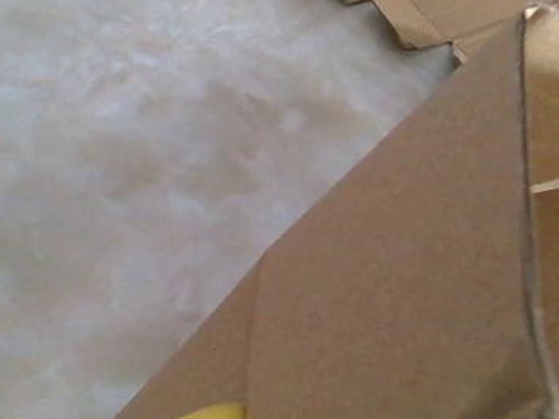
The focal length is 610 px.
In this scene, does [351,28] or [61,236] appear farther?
[351,28]

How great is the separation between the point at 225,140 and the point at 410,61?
148 millimetres

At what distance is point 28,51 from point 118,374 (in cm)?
15.3

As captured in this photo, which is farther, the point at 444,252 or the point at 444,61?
the point at 444,61

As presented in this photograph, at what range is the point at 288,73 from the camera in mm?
327

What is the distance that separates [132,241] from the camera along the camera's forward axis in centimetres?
24.1

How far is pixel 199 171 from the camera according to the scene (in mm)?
271

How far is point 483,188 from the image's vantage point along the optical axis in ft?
0.203

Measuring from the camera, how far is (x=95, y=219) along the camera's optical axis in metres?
0.240

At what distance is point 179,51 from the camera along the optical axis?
1.003 ft

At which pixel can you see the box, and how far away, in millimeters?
(424,284), 61 millimeters

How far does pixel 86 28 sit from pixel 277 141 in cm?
10.8

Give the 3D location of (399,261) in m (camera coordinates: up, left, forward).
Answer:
(-0.006, -0.013, 0.067)

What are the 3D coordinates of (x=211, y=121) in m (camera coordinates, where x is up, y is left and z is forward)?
(0.042, 0.032, 0.289)

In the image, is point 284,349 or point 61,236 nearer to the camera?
point 284,349

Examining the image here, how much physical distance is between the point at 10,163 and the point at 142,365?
0.097 m

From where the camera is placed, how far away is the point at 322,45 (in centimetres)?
35.1

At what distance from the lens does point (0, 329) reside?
204 mm
